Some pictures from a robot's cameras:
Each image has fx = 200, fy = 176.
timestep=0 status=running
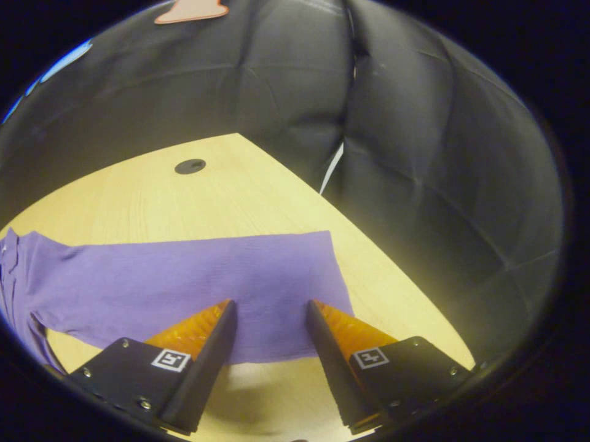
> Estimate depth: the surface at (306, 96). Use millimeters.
447 mm.
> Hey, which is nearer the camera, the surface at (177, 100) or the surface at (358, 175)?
The surface at (177, 100).
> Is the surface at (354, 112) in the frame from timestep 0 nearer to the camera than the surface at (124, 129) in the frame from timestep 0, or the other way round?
The surface at (124, 129) in the frame from timestep 0.
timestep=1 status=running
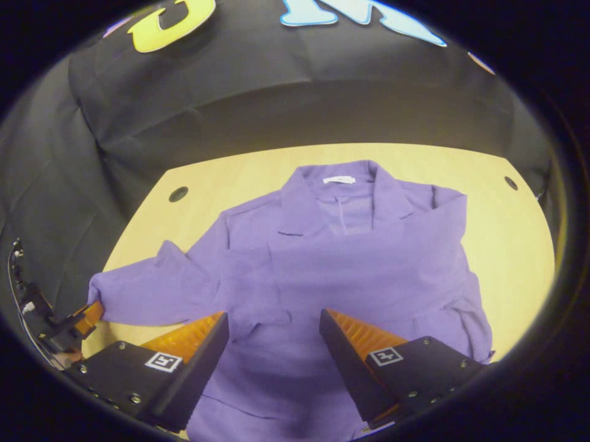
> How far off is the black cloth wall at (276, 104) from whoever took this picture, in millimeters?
366 mm.
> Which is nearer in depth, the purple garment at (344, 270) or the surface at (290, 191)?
The purple garment at (344, 270).
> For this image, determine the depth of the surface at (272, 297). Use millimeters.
204 mm.
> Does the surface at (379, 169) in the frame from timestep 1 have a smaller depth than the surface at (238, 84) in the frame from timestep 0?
Yep.
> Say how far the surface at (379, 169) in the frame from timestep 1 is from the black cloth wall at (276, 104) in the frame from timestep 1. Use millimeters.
277 mm.
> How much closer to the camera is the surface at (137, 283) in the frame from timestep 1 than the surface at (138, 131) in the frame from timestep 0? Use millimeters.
79 mm.
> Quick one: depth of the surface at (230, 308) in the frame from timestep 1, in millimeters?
190 mm.
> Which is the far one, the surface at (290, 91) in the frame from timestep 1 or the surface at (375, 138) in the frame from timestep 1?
The surface at (375, 138) in the frame from timestep 1.
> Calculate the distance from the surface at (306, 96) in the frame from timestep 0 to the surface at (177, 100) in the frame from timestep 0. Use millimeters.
341 mm.
